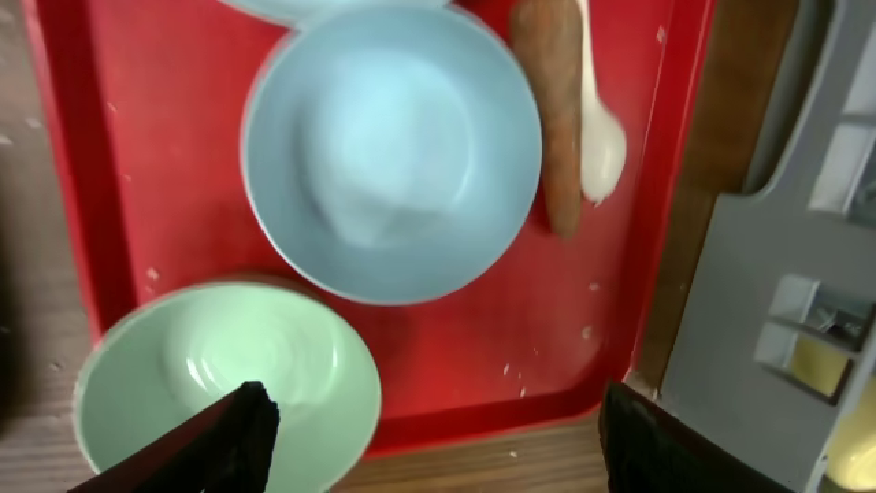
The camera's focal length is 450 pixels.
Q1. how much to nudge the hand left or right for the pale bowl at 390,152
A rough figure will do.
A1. 2 cm to the left

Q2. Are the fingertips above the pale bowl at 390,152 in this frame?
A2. no

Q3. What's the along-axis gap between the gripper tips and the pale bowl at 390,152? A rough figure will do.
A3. 14 cm

